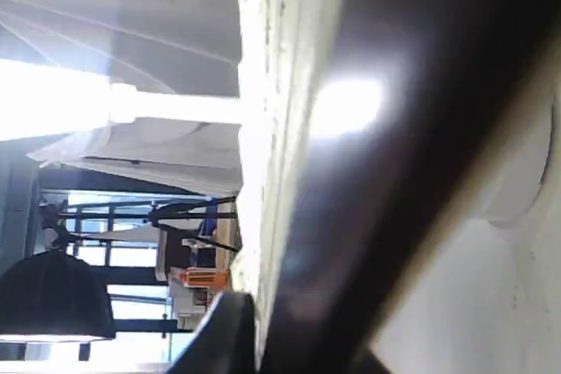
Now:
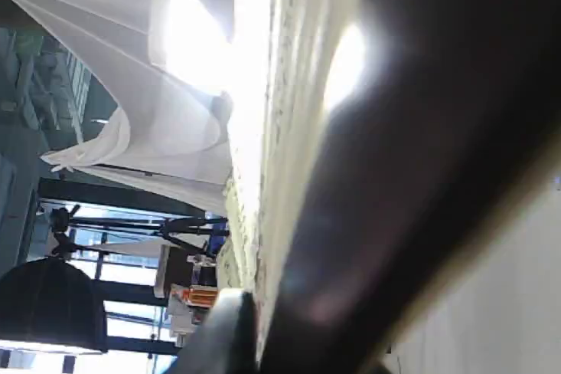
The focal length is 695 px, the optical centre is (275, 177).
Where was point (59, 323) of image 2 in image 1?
[64, 314]
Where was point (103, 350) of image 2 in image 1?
[111, 336]
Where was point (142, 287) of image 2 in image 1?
[148, 270]
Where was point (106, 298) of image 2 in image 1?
[111, 284]
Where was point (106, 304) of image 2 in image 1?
[113, 290]
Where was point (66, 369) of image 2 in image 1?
[82, 356]
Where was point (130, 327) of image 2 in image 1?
[144, 308]
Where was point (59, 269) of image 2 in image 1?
[61, 261]
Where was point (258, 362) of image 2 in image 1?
on the gripper
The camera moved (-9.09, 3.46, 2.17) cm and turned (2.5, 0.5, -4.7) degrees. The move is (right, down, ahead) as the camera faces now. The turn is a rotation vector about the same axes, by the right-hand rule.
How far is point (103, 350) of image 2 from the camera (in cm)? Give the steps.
In image 1: (111, 336)
Lens distortion: small
Corrected for the turn = (111, 336) rotated by (-2.5, -0.5, 4.7) degrees = (89, 354)
Parallax in x = 89 - 103 = -14 px
Pixels from centre = 89 - 275 = -186 px
Depth = (focal length * move right - pixels from centre * move ahead) / parallax = (695 * (-9.09) - (-186) * 2.17) / (-14) = (-6317.55 - (-403.62)) / (-14) = -5913.93 / (-14) = 422.4 cm
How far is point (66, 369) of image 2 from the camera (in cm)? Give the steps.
In image 1: (82, 356)
Lens distortion: small
Corrected for the turn = (82, 356) rotated by (-2.5, -0.5, 4.7) degrees = (58, 372)
Parallax in x = 58 - 66 = -8 px, too small to triangulate
Depth by eye: about 471.3 cm
